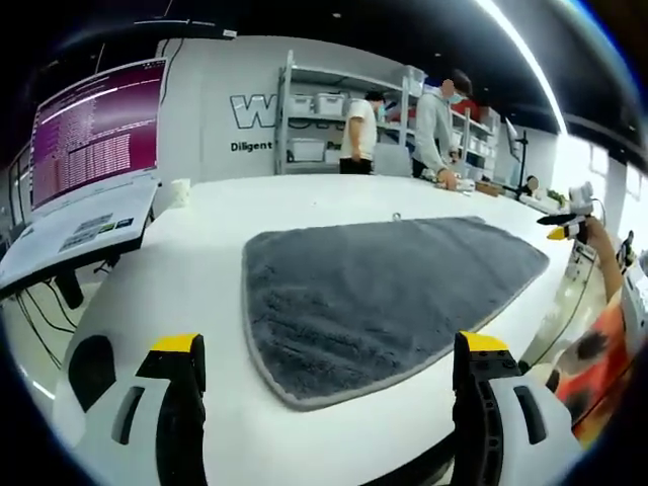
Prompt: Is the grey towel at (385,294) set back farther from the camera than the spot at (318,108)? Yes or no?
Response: no

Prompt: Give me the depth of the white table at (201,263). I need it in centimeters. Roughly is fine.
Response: about 30 cm

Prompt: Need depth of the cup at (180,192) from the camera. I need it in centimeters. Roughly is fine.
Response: about 54 cm

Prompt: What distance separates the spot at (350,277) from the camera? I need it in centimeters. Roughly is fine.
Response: about 29 cm

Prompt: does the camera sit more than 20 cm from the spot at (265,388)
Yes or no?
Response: no

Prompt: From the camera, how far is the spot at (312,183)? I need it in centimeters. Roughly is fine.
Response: about 92 cm

